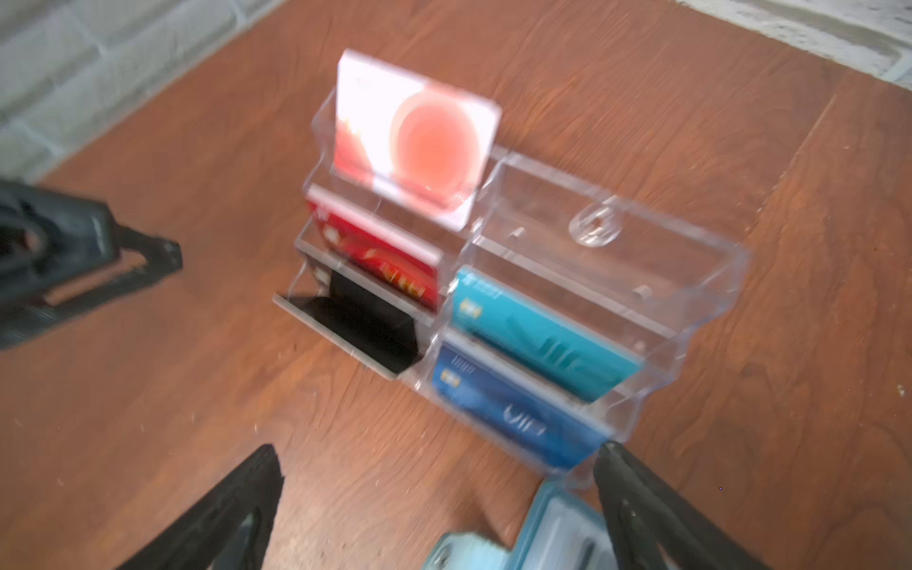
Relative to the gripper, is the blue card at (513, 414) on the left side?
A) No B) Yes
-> A)
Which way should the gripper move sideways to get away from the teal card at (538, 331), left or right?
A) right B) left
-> B)
